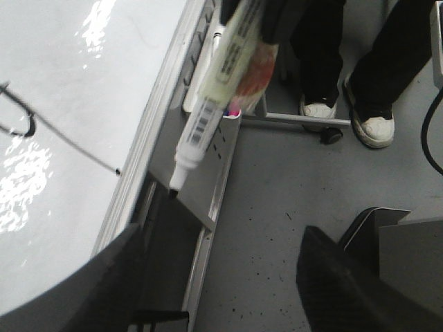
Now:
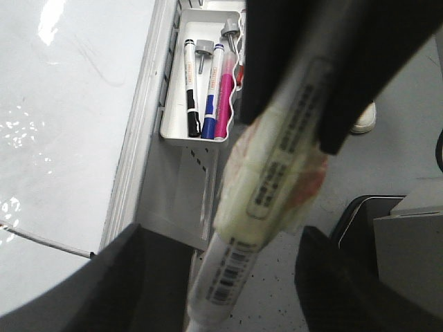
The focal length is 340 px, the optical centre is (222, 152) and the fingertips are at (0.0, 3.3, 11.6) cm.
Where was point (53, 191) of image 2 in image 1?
[95, 115]
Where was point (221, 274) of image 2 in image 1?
[196, 124]
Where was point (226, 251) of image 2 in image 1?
[201, 106]
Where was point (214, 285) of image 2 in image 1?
[192, 131]
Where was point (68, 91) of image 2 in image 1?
[116, 45]
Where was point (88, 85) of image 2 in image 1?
[131, 43]
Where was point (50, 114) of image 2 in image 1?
[101, 59]
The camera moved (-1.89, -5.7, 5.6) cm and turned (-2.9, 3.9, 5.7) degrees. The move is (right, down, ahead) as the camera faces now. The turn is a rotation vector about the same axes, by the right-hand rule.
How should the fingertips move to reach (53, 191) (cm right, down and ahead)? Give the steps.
Same point in image 1: (95, 115)
Lens distortion: small
Without the rotation = (95, 115) rotated by (2.9, -3.9, -5.7) degrees = (63, 111)
Parallax in y = 111 - 191 = -80 px
Pixels from centre = 111 - 152 = -41 px
Depth = (focal length * move down - pixels from centre * move ahead) / parallax = (340 * (-5.7) - (-41) * 5.6) / (-80) = (-1938 - (-229.6)) / (-80) = -1708.4 / (-80) = 21.4 cm
Right of the camera = (x - centre x) * depth / focal length = (53 - 222) * 21.4 / 340 = -10.6 cm
Down from the camera = (y - centre y) * depth / focal length = (191 - 152) * 21.4 / 340 = 2.5 cm
Offset = (right, down, depth) - fingertips = (-10.6, 2.5, 21.4) - (0.0, 3.3, 11.6) = (-10.6, -0.8, 9.8) cm
Between the fingers? no
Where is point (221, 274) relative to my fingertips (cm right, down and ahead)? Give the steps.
Same point in image 1: (196, 124)
Lens distortion: small
Without the rotation = (196, 124) rotated by (2.9, -3.9, -5.7) degrees = (169, 110)
Parallax in y = 110 - 274 = -164 px
Pixels from centre = 110 - 152 = -42 px
Depth = (focal length * move down - pixels from centre * move ahead) / parallax = (340 * (-5.7) - (-42) * 5.6) / (-164) = (-1938 - (-235.2)) / (-164) = -1702.8 / (-164) = 10.4 cm
Right of the camera = (x - centre x) * depth / focal length = (221 - 222) * 10.4 / 340 = 0.0 cm
Down from the camera = (y - centre y) * depth / focal length = (274 - 152) * 10.4 / 340 = 3.7 cm
Offset = (right, down, depth) - fingertips = (0.0, 3.7, 10.4) - (0.0, 3.3, 11.6) = (0.0, 0.4, -1.2) cm
Between the fingers? yes
